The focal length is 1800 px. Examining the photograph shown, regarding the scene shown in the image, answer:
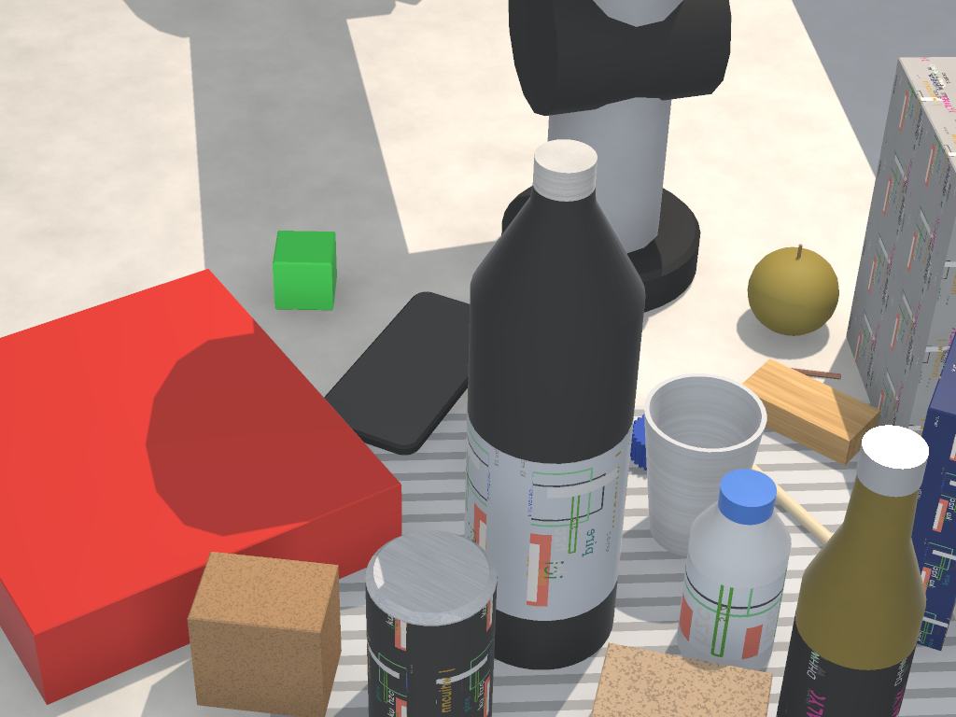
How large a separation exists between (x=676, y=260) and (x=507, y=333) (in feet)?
1.37

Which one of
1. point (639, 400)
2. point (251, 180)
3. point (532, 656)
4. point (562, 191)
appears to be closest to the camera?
point (562, 191)

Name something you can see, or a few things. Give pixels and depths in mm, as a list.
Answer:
- bottle (862, 593): 844 mm
- block (812, 412): 1162 mm

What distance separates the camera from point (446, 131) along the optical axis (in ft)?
4.81

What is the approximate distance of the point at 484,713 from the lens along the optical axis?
942 mm

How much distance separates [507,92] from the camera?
1.52 meters

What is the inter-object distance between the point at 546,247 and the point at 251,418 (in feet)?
0.98

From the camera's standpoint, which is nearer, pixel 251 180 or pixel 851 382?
pixel 851 382

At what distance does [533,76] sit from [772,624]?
1.357 ft

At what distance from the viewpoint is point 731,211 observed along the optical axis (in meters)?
1.38

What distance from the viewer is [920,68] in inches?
43.76

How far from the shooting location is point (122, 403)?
1.10 m

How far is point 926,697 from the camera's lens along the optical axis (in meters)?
1.00

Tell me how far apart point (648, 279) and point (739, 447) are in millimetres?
258

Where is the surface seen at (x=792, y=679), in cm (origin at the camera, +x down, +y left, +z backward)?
(16.0, -15.7, -90.0)

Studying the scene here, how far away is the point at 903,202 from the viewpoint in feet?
3.67

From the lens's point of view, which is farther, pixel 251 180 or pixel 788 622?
pixel 251 180

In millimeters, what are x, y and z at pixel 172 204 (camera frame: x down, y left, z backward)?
(-117, 233, -1373)
